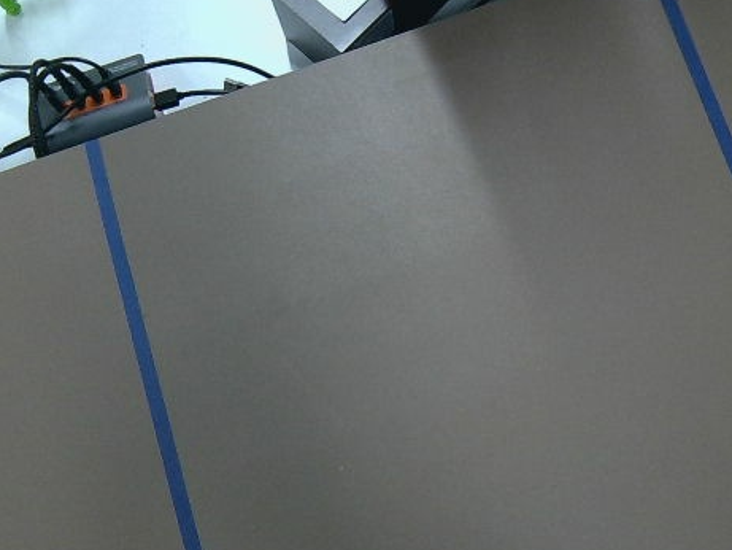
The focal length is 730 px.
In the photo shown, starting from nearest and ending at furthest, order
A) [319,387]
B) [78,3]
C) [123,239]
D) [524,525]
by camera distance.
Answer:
1. [524,525]
2. [319,387]
3. [123,239]
4. [78,3]

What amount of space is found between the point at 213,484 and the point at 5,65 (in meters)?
0.423

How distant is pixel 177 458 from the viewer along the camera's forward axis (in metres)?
0.461

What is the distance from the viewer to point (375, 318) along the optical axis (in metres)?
0.468

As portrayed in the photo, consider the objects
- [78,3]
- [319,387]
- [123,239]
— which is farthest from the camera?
[78,3]

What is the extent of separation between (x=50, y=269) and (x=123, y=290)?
5.2 cm

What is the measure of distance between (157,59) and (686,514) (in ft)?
1.757

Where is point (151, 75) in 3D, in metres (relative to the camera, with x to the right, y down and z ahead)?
(-0.178, -0.166, 0.628)

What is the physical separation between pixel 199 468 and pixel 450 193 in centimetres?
23.7

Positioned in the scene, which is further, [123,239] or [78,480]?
[123,239]

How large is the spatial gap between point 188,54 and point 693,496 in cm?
51.5

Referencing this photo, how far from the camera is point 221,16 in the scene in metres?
0.642

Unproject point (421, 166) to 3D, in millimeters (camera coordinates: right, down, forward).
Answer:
(37, -72, 488)

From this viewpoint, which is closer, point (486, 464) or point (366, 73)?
point (486, 464)

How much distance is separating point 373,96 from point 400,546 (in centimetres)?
29.2

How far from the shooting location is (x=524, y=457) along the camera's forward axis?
1.440 feet

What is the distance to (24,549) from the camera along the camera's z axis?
1.500ft

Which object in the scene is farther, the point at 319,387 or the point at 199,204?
the point at 199,204

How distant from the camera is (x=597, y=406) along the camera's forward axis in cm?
44.1

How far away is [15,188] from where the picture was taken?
51.2 centimetres

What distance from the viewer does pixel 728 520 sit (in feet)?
1.374

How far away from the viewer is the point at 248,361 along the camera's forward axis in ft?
1.542

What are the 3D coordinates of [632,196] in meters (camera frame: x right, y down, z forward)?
(0.173, -0.051, 0.469)
